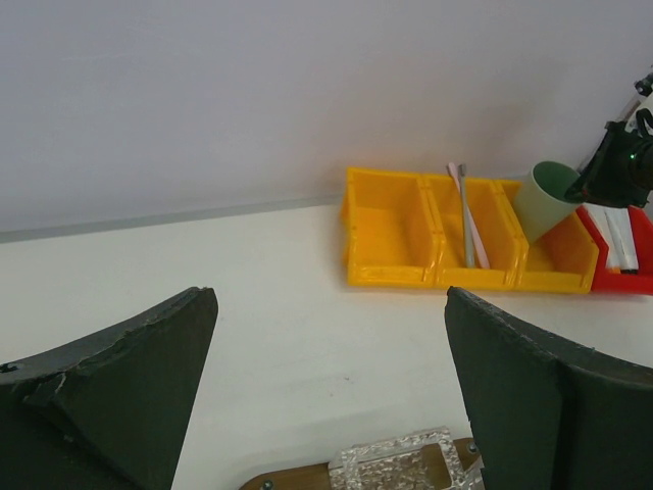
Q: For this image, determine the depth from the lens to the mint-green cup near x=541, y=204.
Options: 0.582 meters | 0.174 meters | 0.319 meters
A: 0.582 meters
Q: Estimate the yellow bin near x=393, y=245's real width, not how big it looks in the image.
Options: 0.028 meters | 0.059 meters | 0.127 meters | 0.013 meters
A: 0.127 meters
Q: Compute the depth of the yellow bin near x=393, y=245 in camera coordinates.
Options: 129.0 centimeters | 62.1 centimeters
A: 62.1 centimeters
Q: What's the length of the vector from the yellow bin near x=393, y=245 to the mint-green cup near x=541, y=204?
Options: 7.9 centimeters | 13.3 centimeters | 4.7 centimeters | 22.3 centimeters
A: 22.3 centimeters
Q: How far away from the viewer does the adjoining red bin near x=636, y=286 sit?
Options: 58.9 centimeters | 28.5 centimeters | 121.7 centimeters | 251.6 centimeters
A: 58.9 centimeters
